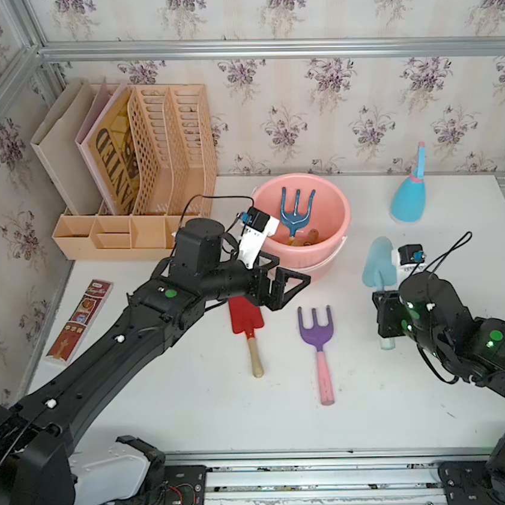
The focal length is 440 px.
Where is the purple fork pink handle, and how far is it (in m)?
(316, 335), 0.915 m
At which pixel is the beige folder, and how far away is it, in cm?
(55, 143), 86.9 cm
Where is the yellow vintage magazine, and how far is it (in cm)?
(112, 151), 96.9 cm
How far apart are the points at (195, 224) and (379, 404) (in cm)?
51.5
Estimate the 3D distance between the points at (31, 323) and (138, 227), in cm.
30.4
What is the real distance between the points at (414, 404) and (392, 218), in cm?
46.1
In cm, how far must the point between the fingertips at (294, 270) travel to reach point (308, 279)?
5.1
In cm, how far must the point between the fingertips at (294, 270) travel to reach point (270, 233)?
10.1
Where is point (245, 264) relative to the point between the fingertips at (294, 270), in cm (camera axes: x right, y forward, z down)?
-7.8, -7.2, -1.8
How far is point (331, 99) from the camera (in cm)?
111.0
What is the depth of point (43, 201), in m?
1.00
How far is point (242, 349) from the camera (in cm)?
91.6
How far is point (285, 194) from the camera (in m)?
1.00
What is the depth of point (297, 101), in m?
1.11
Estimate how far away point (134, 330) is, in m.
0.52
